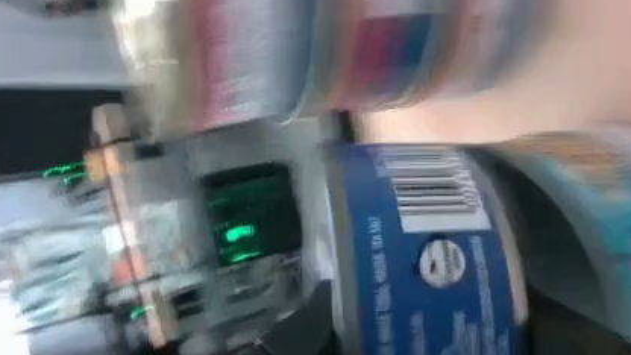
Checking: how far is the spot at 6,213 from the blue tin at 428,320?
1. 6.86 m
2. 3.80 m
2. 3.80 m

What's the distance from my viewpoint to the blue tin at 428,320?
1. 0.16 m
2. 0.03 m
3. 0.07 m
4. 0.02 m
3. 0.07 m

Guess how far the spot at 402,46 is from the lens.
1. 0.15 m
2. 0.07 m
3. 0.32 m
4. 0.67 m
1. 0.15 m

Compute the norm of the vector from the spot at 369,316 to the spot at 131,352.
1. 3.37 m
2. 2.18 m
1. 3.37 m

How far away from the viewer does the spot at 369,316 sit?
1. 0.14 m
2. 0.07 m
2. 0.07 m

